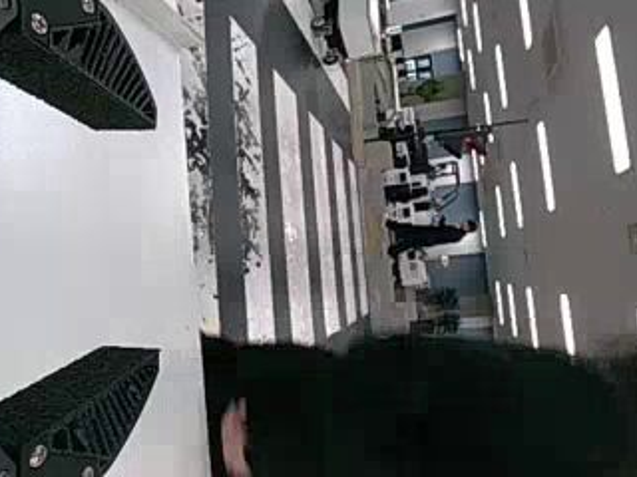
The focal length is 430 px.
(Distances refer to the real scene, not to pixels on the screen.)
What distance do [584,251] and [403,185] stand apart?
4.794 m

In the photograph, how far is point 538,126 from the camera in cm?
614.0

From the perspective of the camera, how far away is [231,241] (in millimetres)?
2437

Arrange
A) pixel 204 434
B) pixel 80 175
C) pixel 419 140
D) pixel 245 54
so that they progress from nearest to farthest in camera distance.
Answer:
pixel 80 175 → pixel 204 434 → pixel 245 54 → pixel 419 140

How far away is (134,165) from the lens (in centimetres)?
55.0

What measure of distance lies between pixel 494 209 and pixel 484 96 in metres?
2.896

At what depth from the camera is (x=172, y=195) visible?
0.623 metres

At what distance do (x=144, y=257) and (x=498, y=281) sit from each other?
1266.3 cm

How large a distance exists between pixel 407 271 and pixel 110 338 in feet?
29.664

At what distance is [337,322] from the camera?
4.599 m

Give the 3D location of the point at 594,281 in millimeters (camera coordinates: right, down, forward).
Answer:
(2969, 462, 4651)

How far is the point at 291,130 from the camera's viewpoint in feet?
12.195

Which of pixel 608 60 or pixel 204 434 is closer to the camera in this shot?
pixel 204 434

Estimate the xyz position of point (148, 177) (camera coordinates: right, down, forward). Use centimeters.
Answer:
(-22.9, -8.2, 57.7)

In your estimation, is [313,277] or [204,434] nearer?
[204,434]

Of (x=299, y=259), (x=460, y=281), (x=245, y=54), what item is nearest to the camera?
(x=245, y=54)

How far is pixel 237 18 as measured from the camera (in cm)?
284.0

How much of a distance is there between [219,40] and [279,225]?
4.256ft

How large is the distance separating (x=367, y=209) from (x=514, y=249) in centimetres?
396.3

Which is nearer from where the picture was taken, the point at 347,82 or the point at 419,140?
the point at 347,82

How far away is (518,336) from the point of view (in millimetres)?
9790

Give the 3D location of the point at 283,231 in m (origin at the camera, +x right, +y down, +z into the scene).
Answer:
(-0.265, -0.053, 3.280)

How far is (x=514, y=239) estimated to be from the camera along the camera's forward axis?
9.034m
